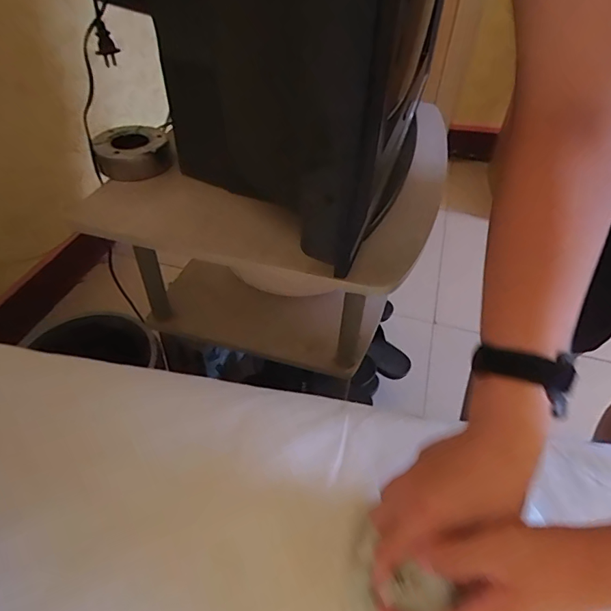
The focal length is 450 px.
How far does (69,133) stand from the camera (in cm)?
110.0

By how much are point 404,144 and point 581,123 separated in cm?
43.5

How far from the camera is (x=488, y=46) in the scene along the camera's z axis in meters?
1.660

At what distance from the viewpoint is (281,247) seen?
0.557 m

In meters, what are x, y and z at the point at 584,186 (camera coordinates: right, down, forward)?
(0.192, -0.082, 0.307)

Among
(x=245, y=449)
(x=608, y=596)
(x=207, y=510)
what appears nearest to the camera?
(x=608, y=596)

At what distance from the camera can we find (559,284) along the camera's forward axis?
313 mm

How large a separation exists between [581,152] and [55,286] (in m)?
1.230

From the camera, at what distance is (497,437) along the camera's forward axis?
315mm

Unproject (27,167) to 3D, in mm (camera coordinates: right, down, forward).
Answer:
(-645, -320, 1036)

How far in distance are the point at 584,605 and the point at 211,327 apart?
621 millimetres

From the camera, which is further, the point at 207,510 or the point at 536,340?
the point at 207,510

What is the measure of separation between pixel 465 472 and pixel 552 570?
74 mm

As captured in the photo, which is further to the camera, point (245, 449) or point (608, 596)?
point (245, 449)

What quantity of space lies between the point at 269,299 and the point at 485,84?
1.419 metres

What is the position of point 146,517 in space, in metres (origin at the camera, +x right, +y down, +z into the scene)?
(-0.144, 0.192, 0.406)

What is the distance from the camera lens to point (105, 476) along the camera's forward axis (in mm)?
456

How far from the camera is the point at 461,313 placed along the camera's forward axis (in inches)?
48.47

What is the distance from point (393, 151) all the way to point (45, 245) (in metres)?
0.959

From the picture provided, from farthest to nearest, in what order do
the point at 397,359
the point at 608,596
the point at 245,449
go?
1. the point at 397,359
2. the point at 245,449
3. the point at 608,596

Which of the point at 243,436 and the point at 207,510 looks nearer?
the point at 207,510

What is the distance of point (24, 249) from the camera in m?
1.110

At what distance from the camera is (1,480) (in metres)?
0.464
